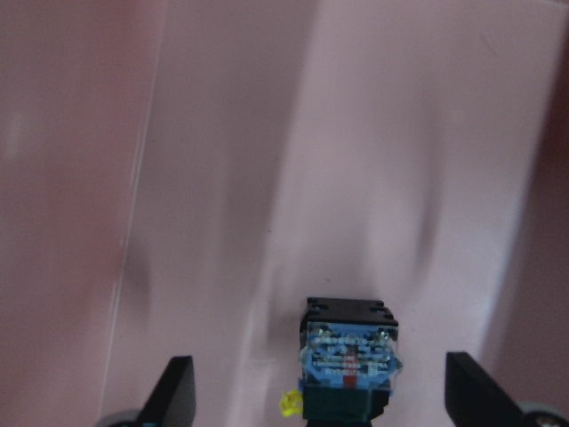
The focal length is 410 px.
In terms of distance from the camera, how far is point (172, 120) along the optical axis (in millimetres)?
168

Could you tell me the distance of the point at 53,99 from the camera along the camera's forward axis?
119 millimetres

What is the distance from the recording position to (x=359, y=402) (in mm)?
148

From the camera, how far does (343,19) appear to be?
163mm

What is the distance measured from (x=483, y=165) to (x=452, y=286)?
51 millimetres

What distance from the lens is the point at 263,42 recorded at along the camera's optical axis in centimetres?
16.3

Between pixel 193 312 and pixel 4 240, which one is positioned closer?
pixel 4 240

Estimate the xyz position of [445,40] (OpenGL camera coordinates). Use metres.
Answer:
(0.063, 0.069, -0.162)

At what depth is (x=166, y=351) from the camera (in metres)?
0.18

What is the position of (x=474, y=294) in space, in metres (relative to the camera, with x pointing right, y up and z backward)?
(0.079, -0.034, -0.173)

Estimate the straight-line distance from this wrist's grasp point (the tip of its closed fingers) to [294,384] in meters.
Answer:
0.03

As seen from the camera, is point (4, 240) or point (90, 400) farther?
point (90, 400)

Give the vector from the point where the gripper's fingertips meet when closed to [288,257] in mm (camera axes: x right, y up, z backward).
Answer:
(-11, 40, -14)

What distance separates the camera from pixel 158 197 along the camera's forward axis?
17.2 cm

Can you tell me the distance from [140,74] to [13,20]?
64 millimetres

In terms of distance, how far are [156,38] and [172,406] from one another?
13.4cm

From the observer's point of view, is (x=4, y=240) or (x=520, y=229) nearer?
(x=4, y=240)

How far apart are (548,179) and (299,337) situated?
12.2cm

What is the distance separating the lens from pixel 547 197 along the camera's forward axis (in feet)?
0.55

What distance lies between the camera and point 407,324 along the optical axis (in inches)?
6.93

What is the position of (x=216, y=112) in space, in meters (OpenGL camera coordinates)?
(-0.028, 0.041, -0.167)

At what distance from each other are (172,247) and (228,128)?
0.06 meters

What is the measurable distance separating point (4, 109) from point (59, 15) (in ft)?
0.10

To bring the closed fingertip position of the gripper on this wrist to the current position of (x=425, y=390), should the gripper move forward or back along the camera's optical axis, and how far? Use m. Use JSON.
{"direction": "forward", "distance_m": 0.019}

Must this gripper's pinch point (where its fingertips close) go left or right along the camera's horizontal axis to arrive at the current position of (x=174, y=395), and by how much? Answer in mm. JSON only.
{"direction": "left", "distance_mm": 45}
